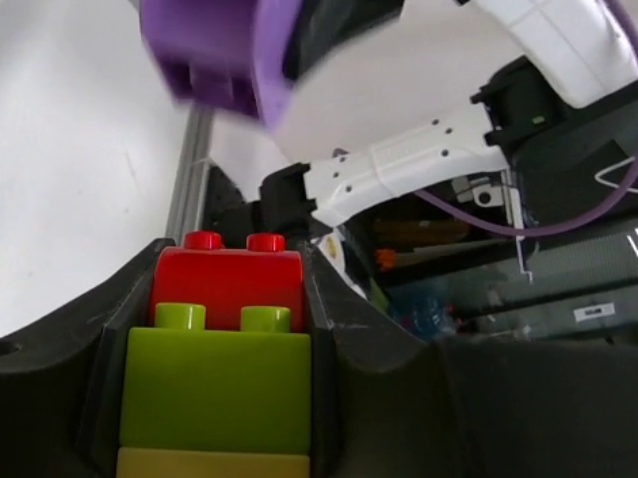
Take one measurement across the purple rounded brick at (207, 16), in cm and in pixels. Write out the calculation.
Actual span ≈ 4.2 cm
Edge pixels: (139, 6), (292, 29)
Span in the image = √((292 - 139)² + (29 - 6)²) = 155 px
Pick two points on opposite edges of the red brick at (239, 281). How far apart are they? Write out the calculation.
Actual span ≈ 3.1 cm
Edge pixels: (153, 279), (302, 283)
Span in the image = √((302 - 153)² + (283 - 279)²) = 149 px
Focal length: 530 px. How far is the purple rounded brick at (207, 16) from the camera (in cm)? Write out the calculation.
Depth = focal length · actual span / span in the image = 530 · 4.2 / 155 = 14.4 cm
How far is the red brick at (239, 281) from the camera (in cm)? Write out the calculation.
Depth = focal length · actual span / span in the image = 530 · 3.1 / 149 = 11.0 cm
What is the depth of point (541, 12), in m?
0.338
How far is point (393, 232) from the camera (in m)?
4.266
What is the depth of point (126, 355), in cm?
9.2
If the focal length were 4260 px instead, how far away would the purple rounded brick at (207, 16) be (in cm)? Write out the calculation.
Depth = focal length · actual span / span in the image = 4260 · 4.2 / 155 = 115.4 cm
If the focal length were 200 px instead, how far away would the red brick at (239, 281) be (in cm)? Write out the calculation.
Depth = focal length · actual span / span in the image = 200 · 3.1 / 149 = 4.2 cm
